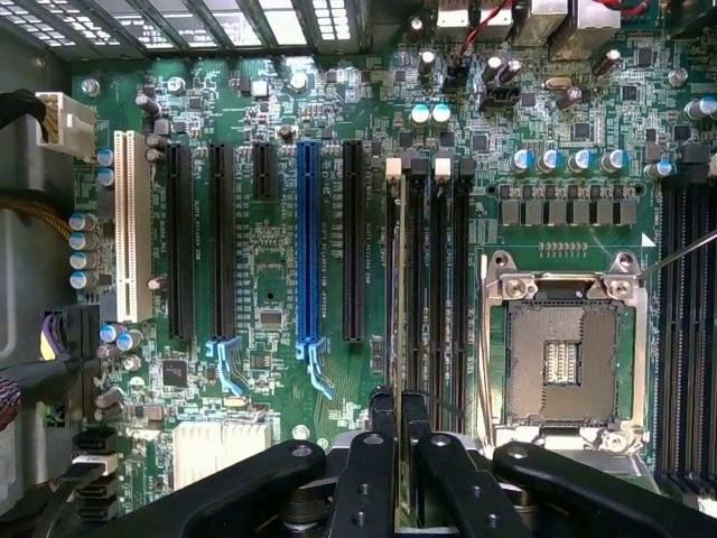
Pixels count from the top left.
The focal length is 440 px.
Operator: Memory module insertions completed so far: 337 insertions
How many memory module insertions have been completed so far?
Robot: 337 insertions
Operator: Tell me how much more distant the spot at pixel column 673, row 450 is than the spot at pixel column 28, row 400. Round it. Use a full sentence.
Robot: In this image, the spot at pixel column 673, row 450 is behind the spot at pixel column 28, row 400 by roughly 5 centimetres.
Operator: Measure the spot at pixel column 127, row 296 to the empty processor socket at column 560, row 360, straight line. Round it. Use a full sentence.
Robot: The 3D distance between the spot at pixel column 127, row 296 and the empty processor socket at column 560, row 360 comes to 20 centimetres.
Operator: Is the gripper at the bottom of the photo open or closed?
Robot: Closed, or very nearly so
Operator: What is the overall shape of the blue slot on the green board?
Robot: A long, narrow rectangle
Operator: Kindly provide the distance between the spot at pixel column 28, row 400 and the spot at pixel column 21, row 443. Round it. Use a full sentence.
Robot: In the real scene, the spot at pixel column 28, row 400 and the spot at pixel column 21, row 443 are separated by 7 centimetres, point to point.
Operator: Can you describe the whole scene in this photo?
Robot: A green computer motherboard sits inside a metal case, with black, blue and white slots on the left and a processor socket on the right. Black gripper arms reach in from the bottom of the view. Cables and connectors run along the left edge, and vent openings are visible at the top left.
